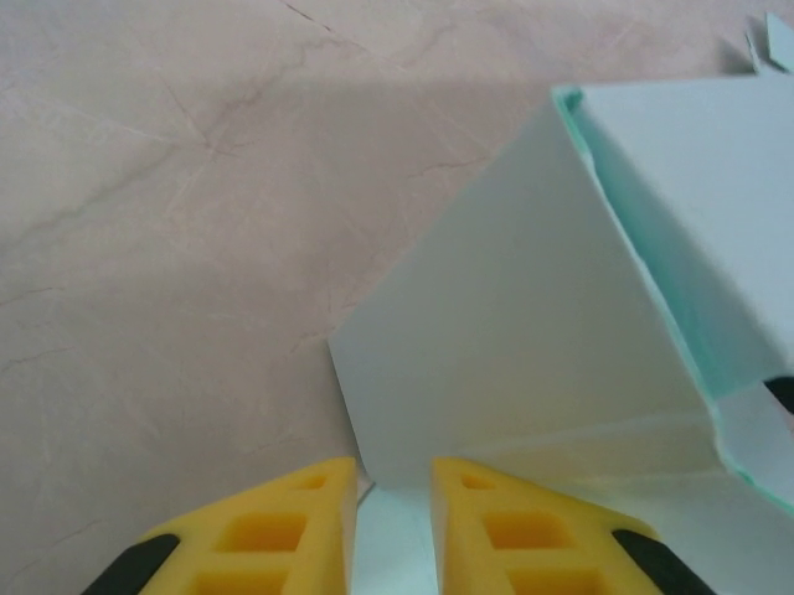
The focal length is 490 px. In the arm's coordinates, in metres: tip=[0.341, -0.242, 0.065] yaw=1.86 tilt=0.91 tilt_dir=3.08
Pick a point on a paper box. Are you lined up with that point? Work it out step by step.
Paper box: pixel (586, 327)
Where the gripper would land if lowered straight down: (325, 485)
Error right in the picture ≈ 0.010 m
Error up in the picture ≈ 0.020 m
Picture right, in the arm's axes = (cos(yaw), sin(yaw)) = (cos(1.86), sin(1.86)) = (-0.285, 0.958)
Picture up, in the arm's axes = (-sin(yaw), cos(yaw)) = (-0.958, -0.285)
Move = error right × picture right + error up × picture up = 0.010 × (-0.285, 0.958) + 0.020 × (-0.958, -0.285) = (-0.022, 0.004) m
New position = tip + move = (0.341, -0.242) + (-0.022, 0.004) = (0.319, -0.238) m
Length of the move = √((-0.022)² + 0.004²) = 0.022 m
Lined up (within 0.02 m)? 0.022 ≥ 0.02, so no
